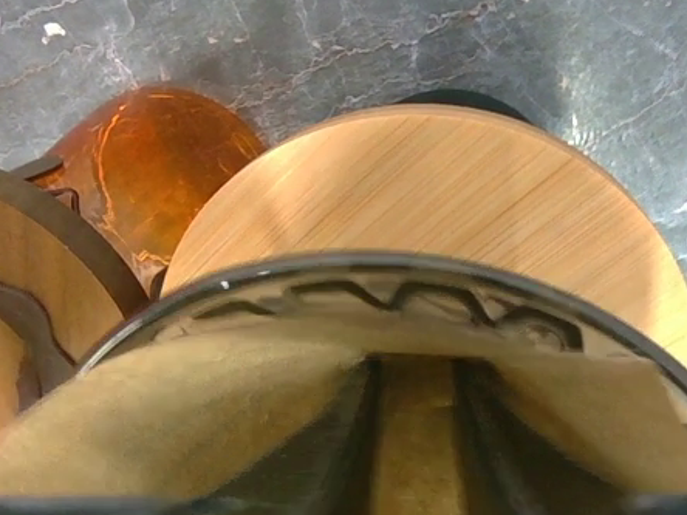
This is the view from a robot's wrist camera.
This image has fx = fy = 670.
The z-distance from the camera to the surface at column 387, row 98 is 10.4 inches.
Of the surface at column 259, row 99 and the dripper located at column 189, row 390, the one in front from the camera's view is the dripper located at column 189, row 390.
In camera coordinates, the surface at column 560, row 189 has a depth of 5.0 inches.
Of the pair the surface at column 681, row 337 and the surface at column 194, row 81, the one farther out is the surface at column 194, row 81.
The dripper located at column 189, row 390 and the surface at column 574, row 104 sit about 8.2 inches from each other.
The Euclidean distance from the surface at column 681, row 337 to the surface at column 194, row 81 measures 8.4 inches.
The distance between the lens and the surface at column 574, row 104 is 9.9 inches.
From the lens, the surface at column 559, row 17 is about 9.5 inches away.
